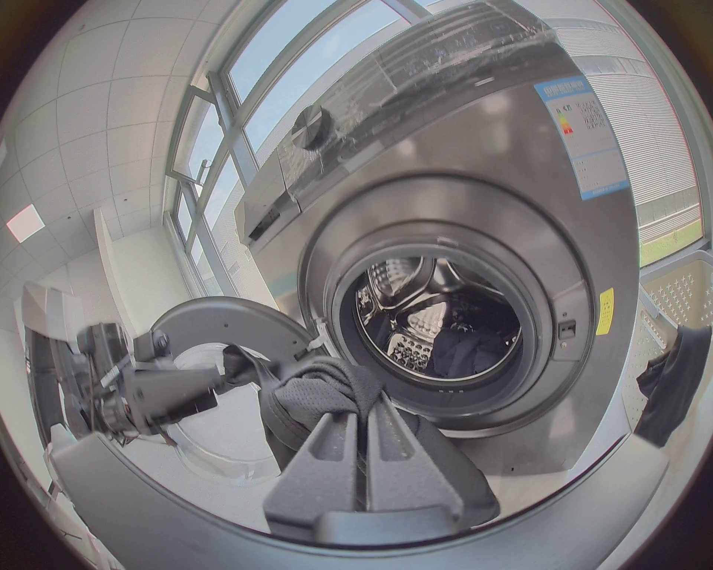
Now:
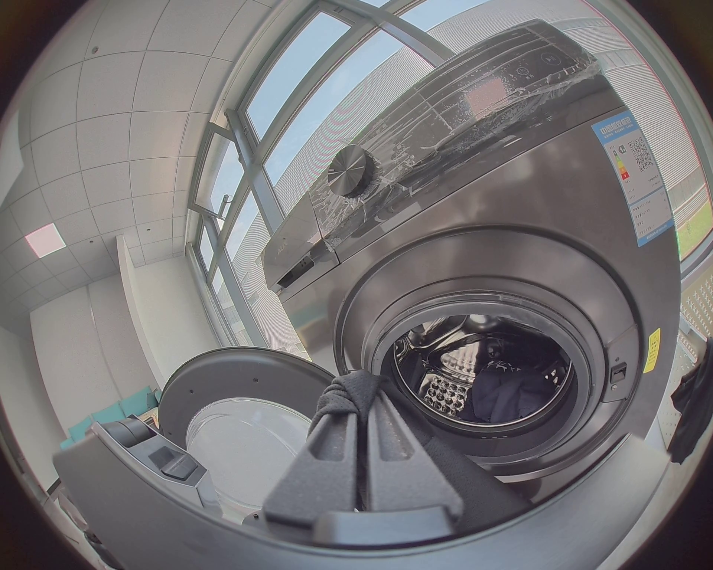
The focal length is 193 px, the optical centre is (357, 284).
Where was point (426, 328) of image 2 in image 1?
[393, 289]
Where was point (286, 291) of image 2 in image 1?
[256, 243]
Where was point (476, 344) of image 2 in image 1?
[441, 306]
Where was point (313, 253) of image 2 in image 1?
[279, 204]
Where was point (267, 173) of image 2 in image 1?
[247, 137]
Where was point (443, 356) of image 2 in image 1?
[410, 318]
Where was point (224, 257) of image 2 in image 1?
[202, 225]
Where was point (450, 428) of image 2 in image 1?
[410, 381]
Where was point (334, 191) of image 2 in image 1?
[296, 145]
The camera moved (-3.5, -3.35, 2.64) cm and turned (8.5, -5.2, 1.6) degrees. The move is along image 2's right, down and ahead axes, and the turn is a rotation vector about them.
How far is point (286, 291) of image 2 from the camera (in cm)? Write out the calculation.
In image 1: (256, 243)
Lens distortion: too large to triangulate
Depth ~ 36.1 cm
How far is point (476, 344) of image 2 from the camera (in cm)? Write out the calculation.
In image 1: (441, 306)
Lens distortion: too large to triangulate
Depth ~ 48.1 cm
